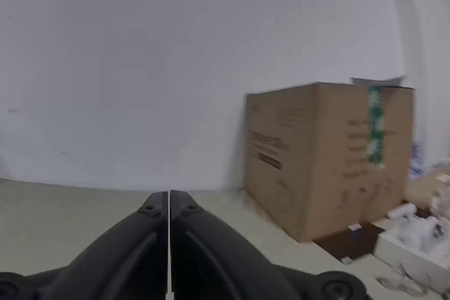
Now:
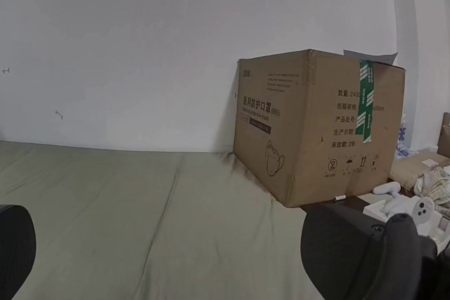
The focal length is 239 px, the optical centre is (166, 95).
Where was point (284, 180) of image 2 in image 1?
[296, 216]
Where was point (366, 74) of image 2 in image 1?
[375, 100]
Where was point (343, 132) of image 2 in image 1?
[354, 162]
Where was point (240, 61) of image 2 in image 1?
[248, 96]
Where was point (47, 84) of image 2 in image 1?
[53, 124]
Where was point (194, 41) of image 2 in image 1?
[200, 78]
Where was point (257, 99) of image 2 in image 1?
[266, 134]
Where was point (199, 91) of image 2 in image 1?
[206, 128]
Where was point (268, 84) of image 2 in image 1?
[275, 118]
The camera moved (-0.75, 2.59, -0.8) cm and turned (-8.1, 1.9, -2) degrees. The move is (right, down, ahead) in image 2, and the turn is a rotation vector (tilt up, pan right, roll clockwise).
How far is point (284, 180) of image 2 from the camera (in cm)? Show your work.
In image 1: (296, 216)
Lens distortion: too large to triangulate
Estimated depth ~ 69.9 cm
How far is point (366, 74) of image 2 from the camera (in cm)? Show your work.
In image 1: (375, 100)
Lens distortion: too large to triangulate
Estimated depth ~ 62.3 cm
